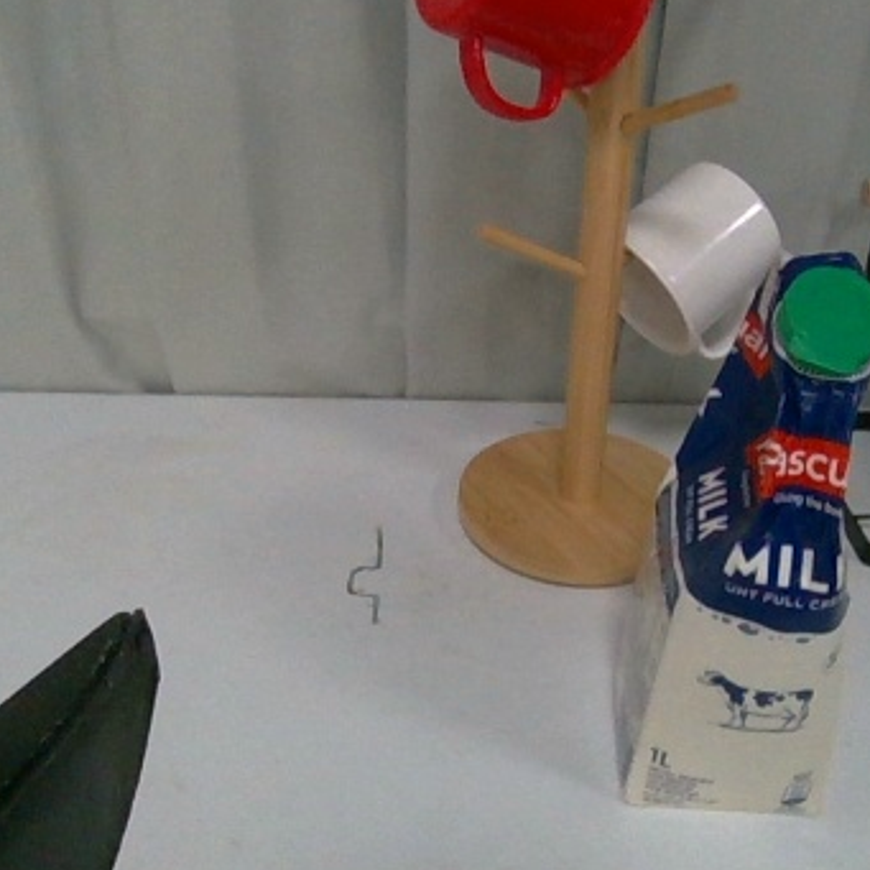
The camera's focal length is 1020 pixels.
Q1. What's the spacing between the jaw tips and the cup near 705,246?
[A] 0.108 metres
[B] 0.740 metres
[C] 0.205 metres
[D] 0.389 metres
A1. D

